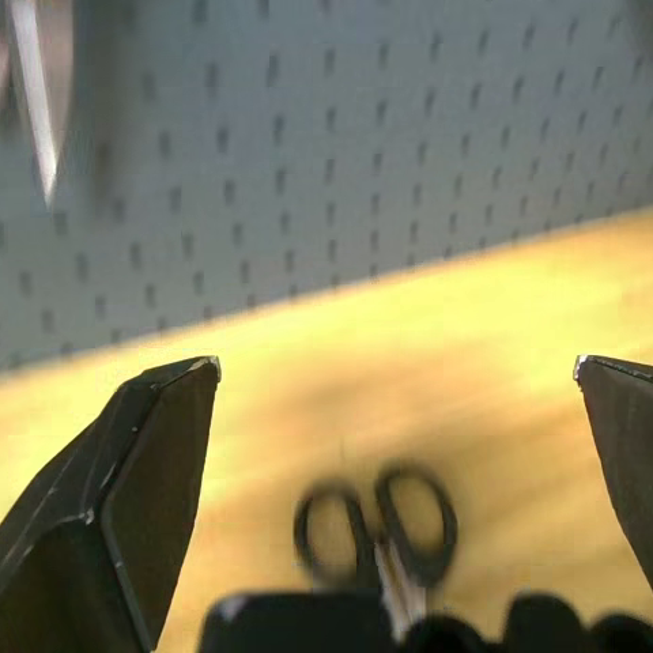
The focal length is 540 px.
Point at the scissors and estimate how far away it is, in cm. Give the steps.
Pixel: (370, 577)
Opposite edges: (314, 486), (444, 575)
Span in the image = sqrt((444 - 314)^2 + (575 - 486)^2) = 158 px
Actual span ≈ 6.0 cm
Distance from the camera = focal length * actual span / span in the image = 540 * 6.0 / 158 = 20.5 cm
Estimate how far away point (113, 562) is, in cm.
6.3
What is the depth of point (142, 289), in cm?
26.4
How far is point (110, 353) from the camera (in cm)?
26.8
